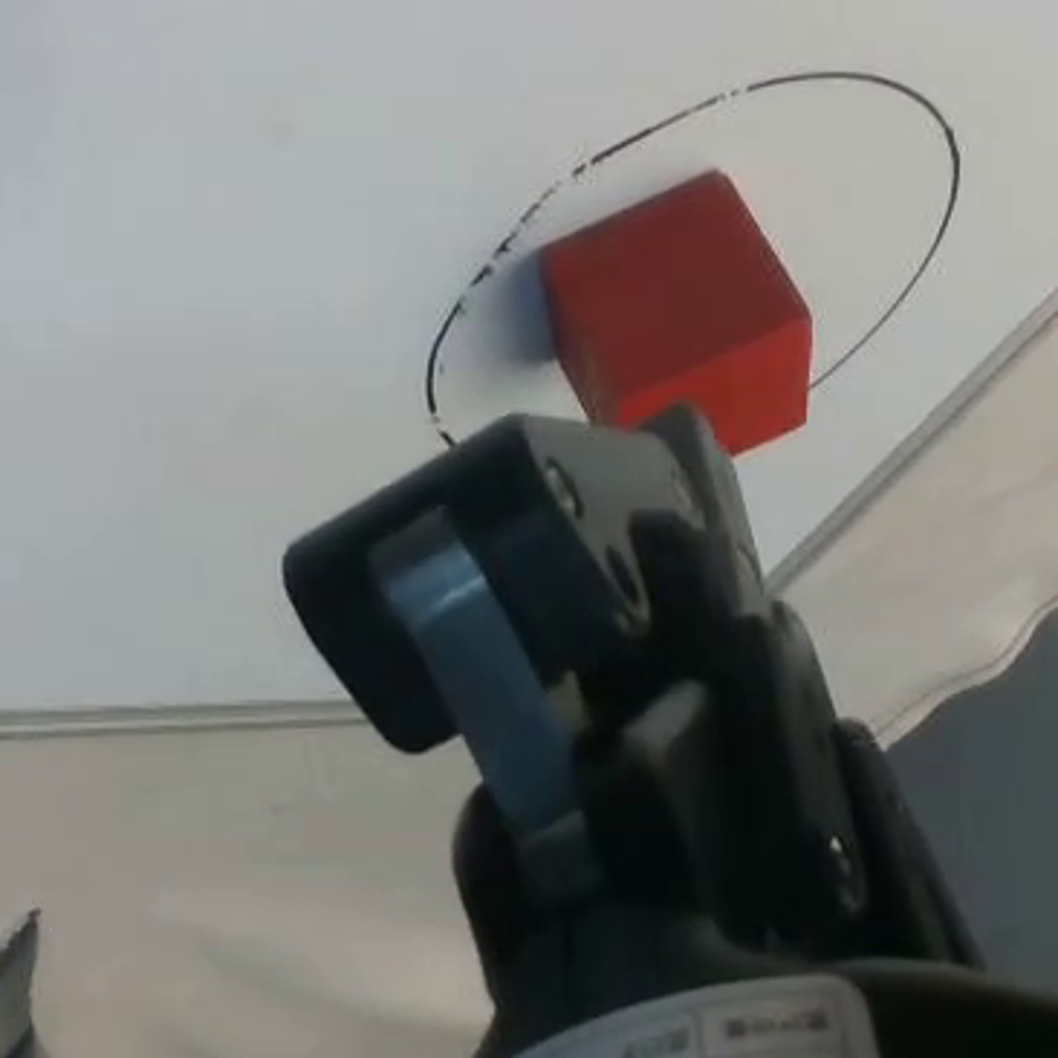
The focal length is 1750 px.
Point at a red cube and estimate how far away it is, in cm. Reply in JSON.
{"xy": [677, 304], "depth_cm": 41.9}
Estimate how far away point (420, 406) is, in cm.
47.3
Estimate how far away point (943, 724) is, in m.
1.53
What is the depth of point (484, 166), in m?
0.40
